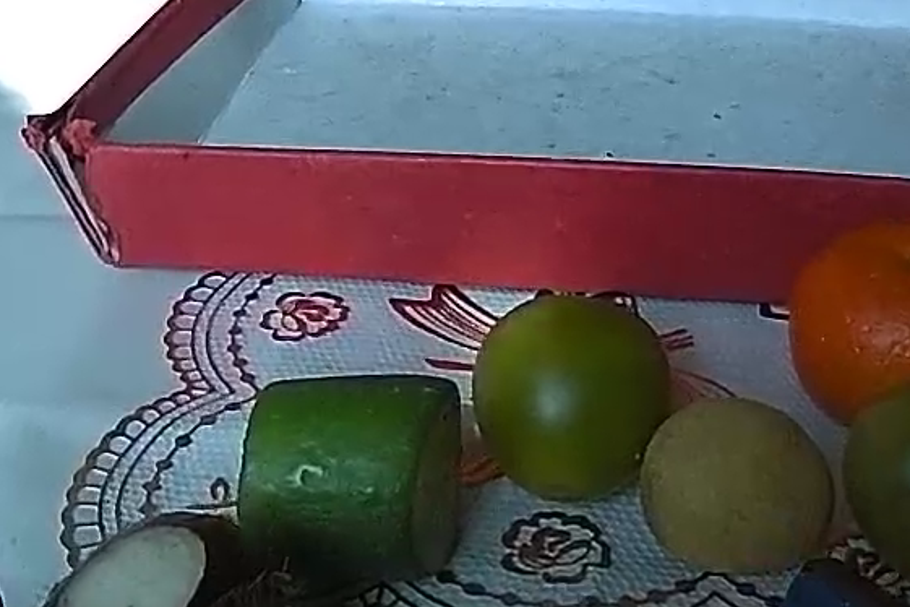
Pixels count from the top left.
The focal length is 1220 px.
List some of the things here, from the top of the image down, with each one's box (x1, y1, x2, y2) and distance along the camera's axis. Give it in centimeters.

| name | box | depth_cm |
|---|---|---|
| green tomato | [472, 294, 672, 500] | 19.1 |
| green cucumber piece | [237, 375, 461, 586] | 17.2 |

